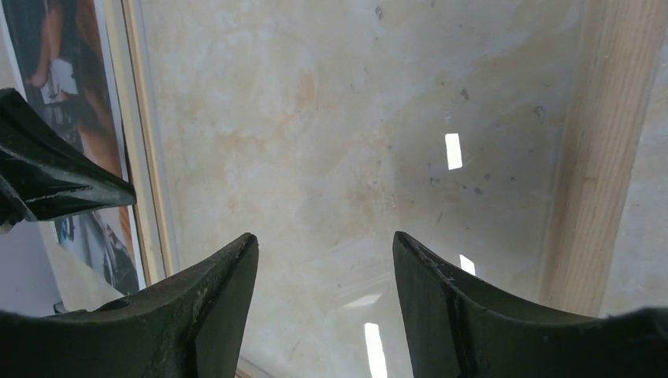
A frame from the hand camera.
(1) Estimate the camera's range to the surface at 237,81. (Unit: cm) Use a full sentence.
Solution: Relative to the camera, the surface at 237,81 sits at a depth of 22.5 centimeters.
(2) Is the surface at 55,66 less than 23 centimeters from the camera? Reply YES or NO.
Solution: NO
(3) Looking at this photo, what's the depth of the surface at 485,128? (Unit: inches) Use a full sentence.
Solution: The surface at 485,128 lies at roughly 5.7 inches from the camera.
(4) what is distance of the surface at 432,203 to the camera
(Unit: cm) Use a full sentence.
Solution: In this image, the depth of the surface at 432,203 is roughly 16.5 centimeters.
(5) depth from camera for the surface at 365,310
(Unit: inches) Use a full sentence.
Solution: The z-distance from the camera to the surface at 365,310 is 8.1 inches.
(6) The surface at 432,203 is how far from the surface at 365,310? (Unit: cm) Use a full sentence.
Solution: The vector from the surface at 365,310 to the surface at 432,203 has a length of 8.3 centimeters.
